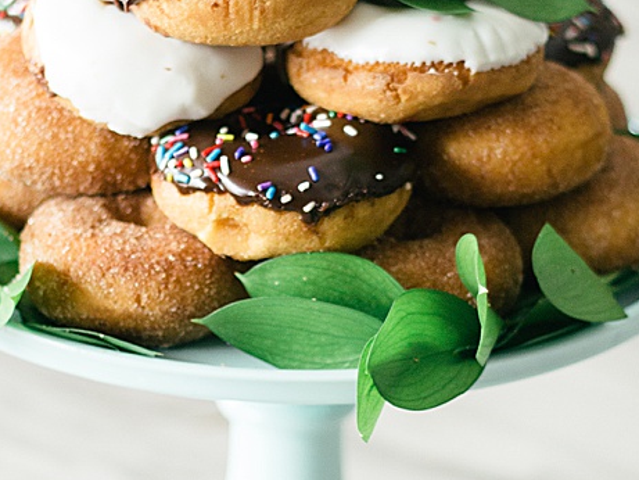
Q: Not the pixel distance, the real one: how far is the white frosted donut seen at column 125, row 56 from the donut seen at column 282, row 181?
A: approx 62 millimeters
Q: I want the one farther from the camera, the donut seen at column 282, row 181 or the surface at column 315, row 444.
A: My answer is the surface at column 315, row 444.
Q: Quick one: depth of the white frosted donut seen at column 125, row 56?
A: The camera is 757 millimeters from the white frosted donut seen at column 125, row 56.
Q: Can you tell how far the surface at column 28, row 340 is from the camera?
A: It's about 758 millimeters away.
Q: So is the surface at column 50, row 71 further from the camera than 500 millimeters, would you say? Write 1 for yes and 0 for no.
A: 1
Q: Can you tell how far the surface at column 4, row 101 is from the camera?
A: I'd estimate 786 millimeters.
